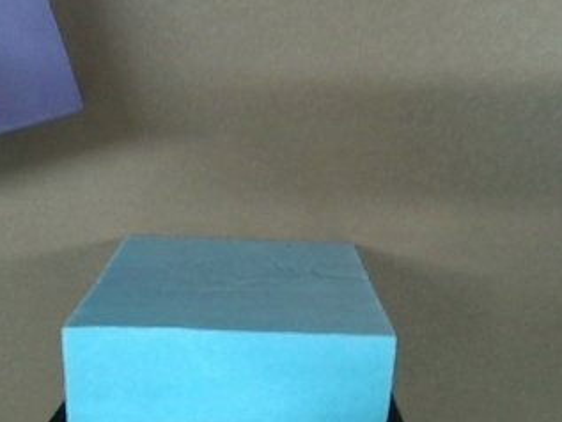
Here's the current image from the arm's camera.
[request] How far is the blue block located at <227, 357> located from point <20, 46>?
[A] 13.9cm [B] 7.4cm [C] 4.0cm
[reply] B
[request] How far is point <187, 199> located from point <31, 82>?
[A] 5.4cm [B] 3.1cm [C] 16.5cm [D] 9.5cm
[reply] A
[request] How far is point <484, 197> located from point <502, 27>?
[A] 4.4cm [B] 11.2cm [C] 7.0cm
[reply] A
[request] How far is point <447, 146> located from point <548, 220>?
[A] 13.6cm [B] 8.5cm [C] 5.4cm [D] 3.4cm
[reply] D
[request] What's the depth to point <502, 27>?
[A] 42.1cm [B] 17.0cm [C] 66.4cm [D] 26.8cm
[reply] B
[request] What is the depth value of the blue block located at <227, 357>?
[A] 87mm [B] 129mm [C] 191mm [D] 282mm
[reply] B
